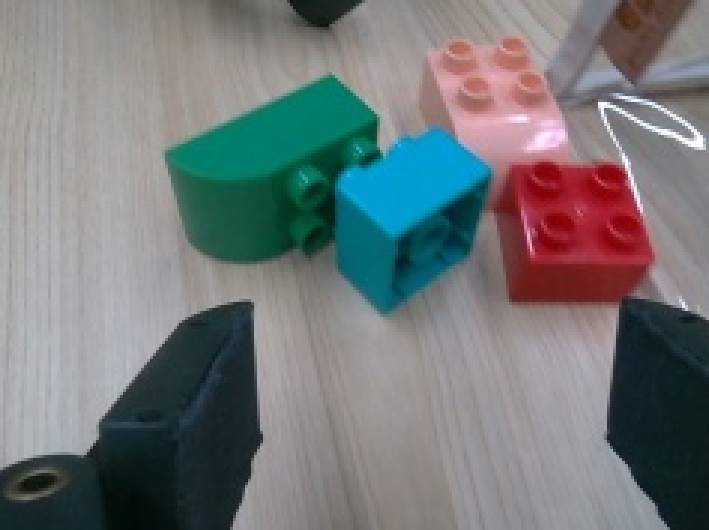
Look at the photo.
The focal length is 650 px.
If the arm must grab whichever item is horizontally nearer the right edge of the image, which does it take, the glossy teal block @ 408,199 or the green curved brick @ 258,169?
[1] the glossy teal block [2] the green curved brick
[1] the glossy teal block
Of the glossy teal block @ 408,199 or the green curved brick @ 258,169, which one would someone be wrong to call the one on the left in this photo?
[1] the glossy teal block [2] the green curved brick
[1] the glossy teal block
